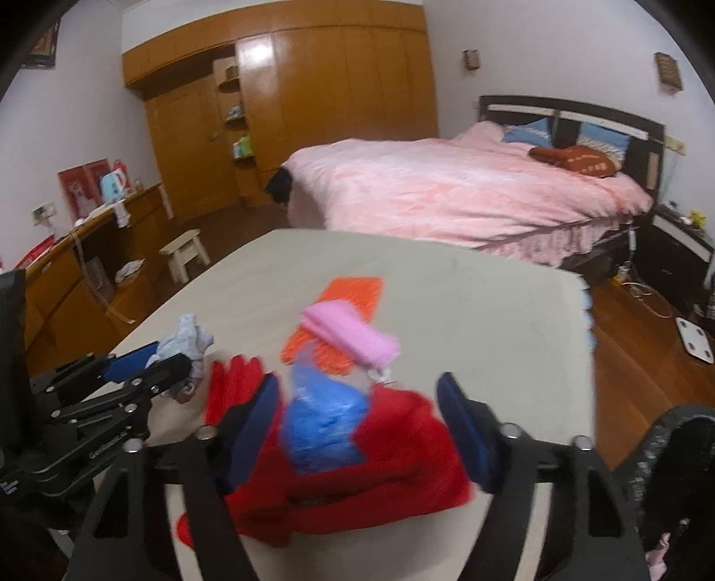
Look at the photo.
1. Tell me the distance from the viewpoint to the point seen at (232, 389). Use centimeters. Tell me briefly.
Close to 21 cm.
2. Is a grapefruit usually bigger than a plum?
Yes, a grapefruit is usually much bigger than a plum.
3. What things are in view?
There is a table with a red glove-like item, a blue plastic bag and folded cloths, plus black grippers, a bed, a stool, a desk and a wooden wardrobe.
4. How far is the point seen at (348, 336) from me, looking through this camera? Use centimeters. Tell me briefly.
The point seen at (348, 336) sits about 22 cm away.
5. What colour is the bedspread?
Pink
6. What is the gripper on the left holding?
It seems to be holding a crumpled, pale greyish piece of plastic.
